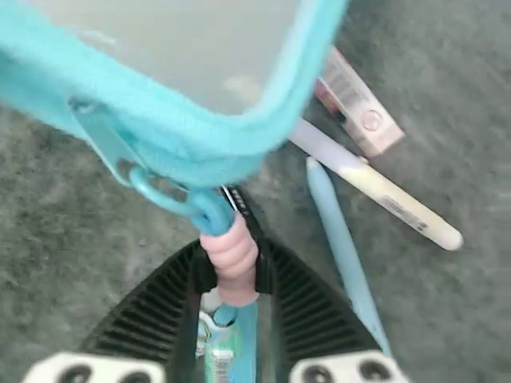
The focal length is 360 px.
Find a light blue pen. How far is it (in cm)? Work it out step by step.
Position in the image: (346, 259)
Edge pixels: (335, 261), (357, 253)
Apparent size = √((357 − 335)² + (261 − 253)²) = 23 px
Real size ≈ 1.2 cm
Distance from the camera = focal length × real size ÷ apparent size = 360 × 1.2 ÷ 23 = 18.8 cm
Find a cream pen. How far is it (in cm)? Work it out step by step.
Position in the image: (307, 137)
Edge pixels: (370, 197), (384, 177)
Apparent size = √((384 − 370)² + (197 − 177)²) = 24 px
Real size ≈ 1.2 cm
Distance from the camera = focal length × real size ÷ apparent size = 360 × 1.2 ÷ 24 = 18.0 cm
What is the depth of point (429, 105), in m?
0.19
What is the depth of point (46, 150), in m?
0.18
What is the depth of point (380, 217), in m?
0.19
